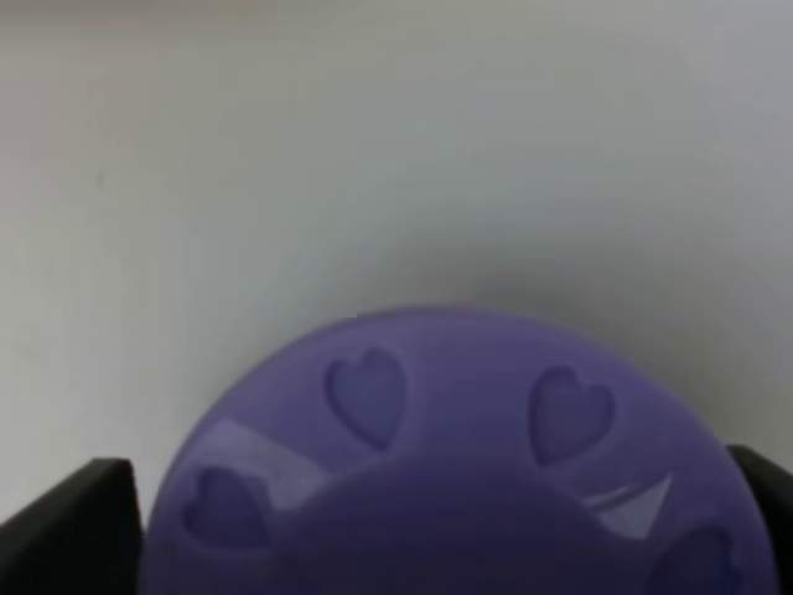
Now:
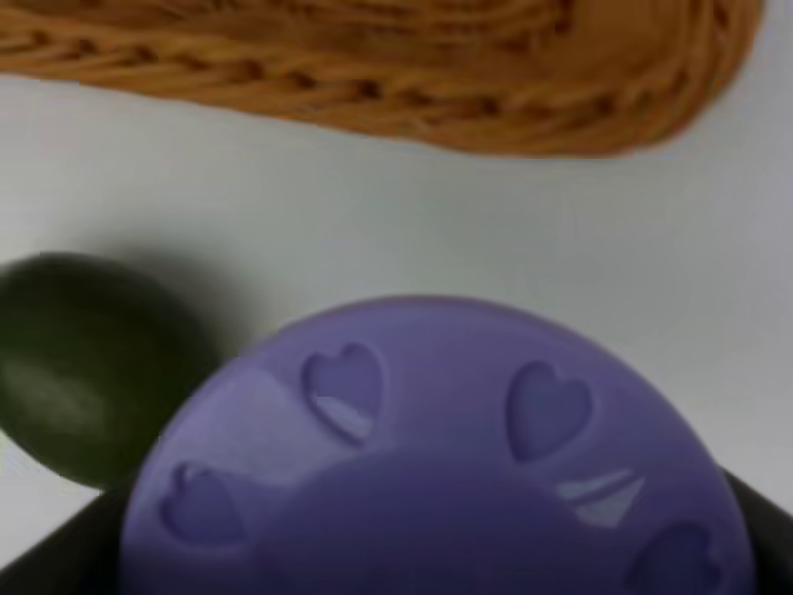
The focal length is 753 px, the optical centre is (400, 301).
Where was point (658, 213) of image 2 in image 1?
[370, 92]
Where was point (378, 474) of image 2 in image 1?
moved
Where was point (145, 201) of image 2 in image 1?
out of view
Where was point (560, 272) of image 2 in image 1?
[240, 206]
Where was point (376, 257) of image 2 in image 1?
out of view
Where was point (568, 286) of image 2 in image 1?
[256, 228]
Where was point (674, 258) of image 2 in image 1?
[406, 159]
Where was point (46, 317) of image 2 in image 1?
out of view
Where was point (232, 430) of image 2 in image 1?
moved
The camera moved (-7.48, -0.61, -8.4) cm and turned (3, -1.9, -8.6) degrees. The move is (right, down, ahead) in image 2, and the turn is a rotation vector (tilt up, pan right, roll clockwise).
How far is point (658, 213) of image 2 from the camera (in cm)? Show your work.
Match in image 1: (370, 92)
Lens distortion: small
With the camera's turn undone = (370, 92) rotated by (-3, 1.9, 8.6) degrees = (423, 134)
Disparity in x = 423 − 658 = -235 px
Pixels from centre = 423 − 400 = 23 px
Depth = (focal length × move right − pixels from centre × move ahead) / disparity = (753 × (-7.48) − 23 × (-8.4)) / (-235) = (-5632.44 − (-193.2)) / (-235) = -5439.24 / (-235) = 23.1 cm
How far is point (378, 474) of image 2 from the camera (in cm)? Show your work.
Match in image 1: it moved, so can't triangulate
Depth by eye ≈ 8.6 cm
